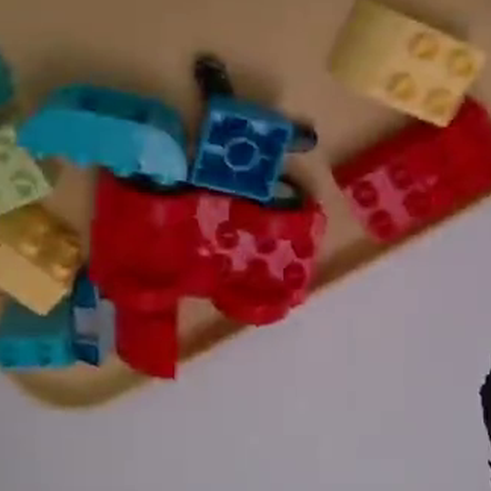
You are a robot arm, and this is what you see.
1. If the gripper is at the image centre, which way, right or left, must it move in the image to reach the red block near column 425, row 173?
right
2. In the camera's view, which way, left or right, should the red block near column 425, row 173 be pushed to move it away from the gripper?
right
